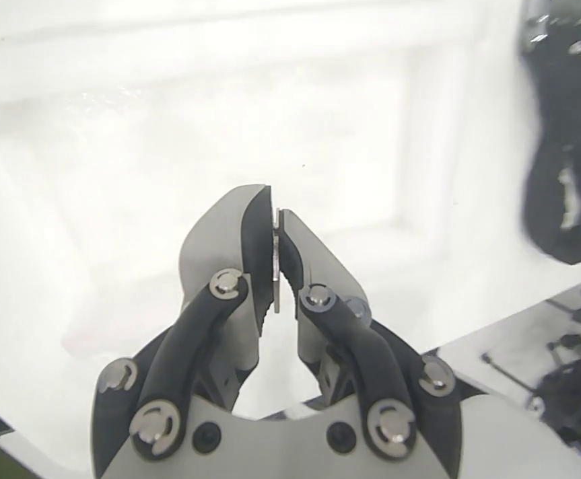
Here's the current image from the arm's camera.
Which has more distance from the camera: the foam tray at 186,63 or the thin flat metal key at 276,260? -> the foam tray
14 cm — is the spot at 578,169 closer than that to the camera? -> nope
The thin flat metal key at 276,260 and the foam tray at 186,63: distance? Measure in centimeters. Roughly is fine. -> 12 cm
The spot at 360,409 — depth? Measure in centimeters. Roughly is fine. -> 7 cm
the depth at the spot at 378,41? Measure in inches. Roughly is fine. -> 7 in
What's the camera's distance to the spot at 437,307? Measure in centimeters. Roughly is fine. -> 35 cm
